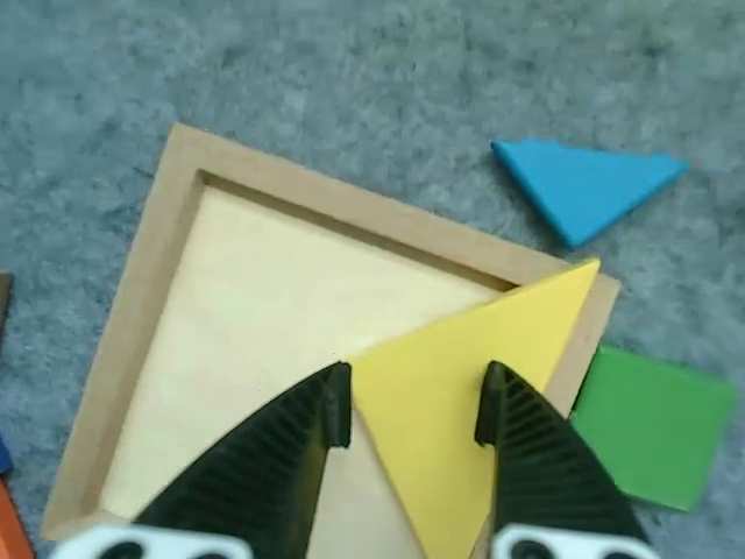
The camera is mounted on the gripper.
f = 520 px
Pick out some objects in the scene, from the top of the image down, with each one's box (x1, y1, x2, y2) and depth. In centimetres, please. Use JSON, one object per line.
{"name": "wooden tray", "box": [43, 125, 619, 559], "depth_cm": 14.0}
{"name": "blue triangle block", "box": [491, 140, 688, 247], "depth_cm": 12.6}
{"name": "green square block", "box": [572, 346, 736, 511], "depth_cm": 12.7}

